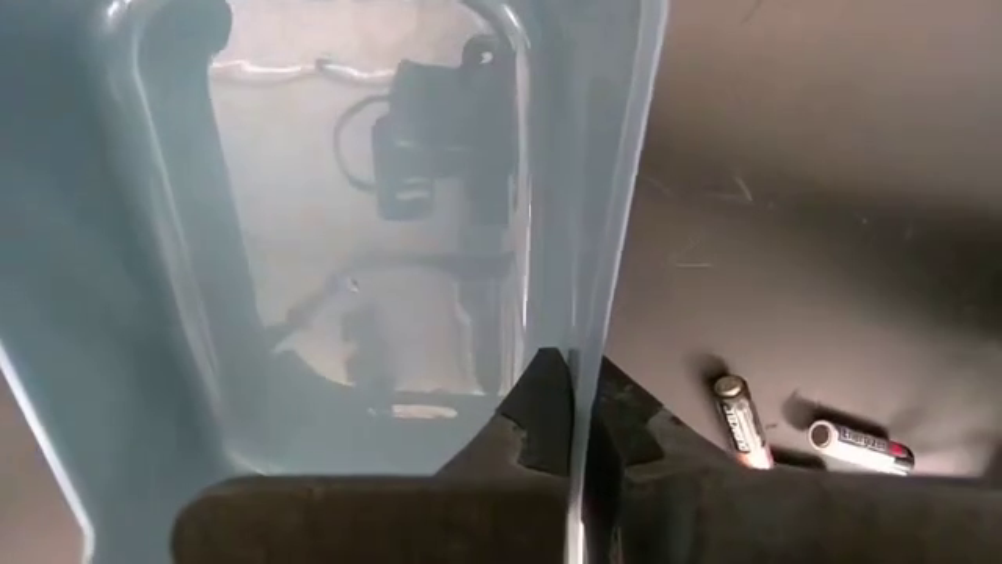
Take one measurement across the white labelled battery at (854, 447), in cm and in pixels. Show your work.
Real span ≈ 5.2 cm
Endpoints: (809, 433), (913, 466)
Span in the image = √((913 - 809)² + (466 - 433)²) = 109 px
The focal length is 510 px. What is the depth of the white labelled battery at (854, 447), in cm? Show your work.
Distance from the camera = focal length × real span / span in the image = 510 × 5.2 / 109 = 24.3 cm
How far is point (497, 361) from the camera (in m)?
0.185
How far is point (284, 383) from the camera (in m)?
0.180
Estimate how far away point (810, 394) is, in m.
0.221
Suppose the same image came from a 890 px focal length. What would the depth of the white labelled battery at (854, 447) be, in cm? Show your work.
Distance from the camera = focal length × real span / span in the image = 890 × 5.2 / 109 = 42.5 cm
